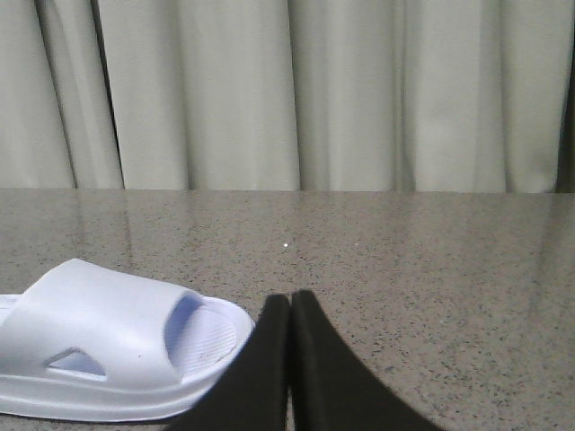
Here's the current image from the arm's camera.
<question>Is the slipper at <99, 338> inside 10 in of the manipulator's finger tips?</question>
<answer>Yes.</answer>
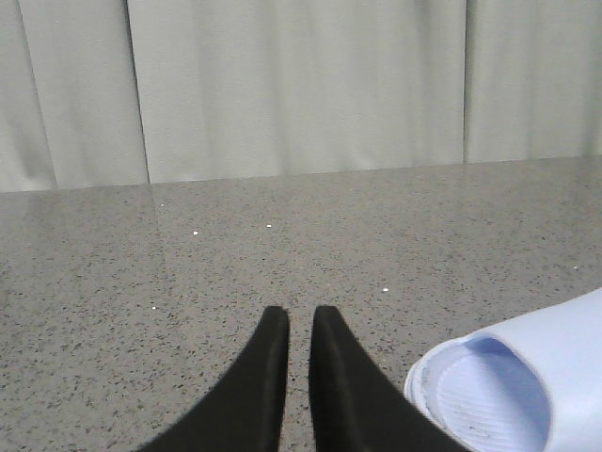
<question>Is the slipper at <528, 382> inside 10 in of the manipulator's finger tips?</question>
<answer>Yes.</answer>
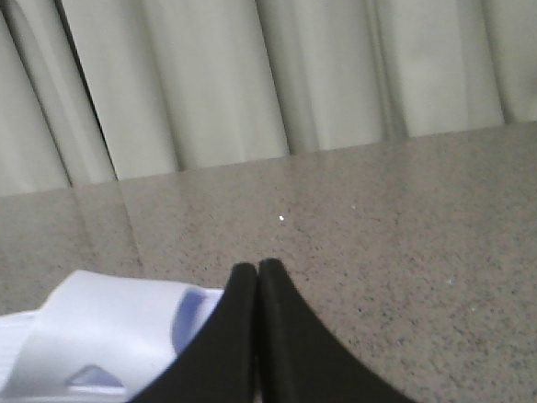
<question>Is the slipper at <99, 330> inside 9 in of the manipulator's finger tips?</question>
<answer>Yes.</answer>
